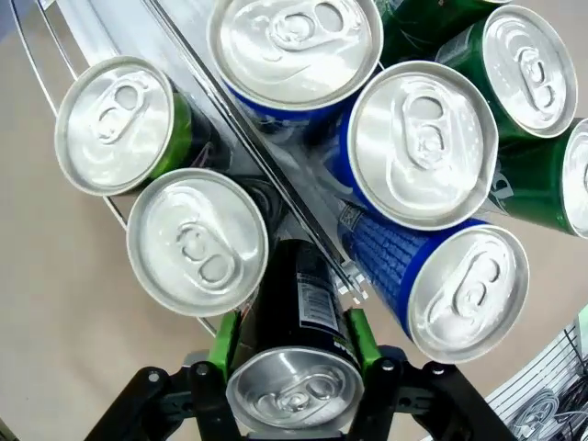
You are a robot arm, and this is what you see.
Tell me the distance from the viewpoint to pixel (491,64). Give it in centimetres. I'd say 9.0 centimetres.
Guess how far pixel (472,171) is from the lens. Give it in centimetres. About 9.5 centimetres.
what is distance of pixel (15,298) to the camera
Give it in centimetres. Around 23.7 centimetres.
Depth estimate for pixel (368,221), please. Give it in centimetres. Somewhere near 16.2 centimetres.
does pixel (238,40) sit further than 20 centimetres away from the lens Nope.
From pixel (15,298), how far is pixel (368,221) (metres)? Just about 0.334 metres.
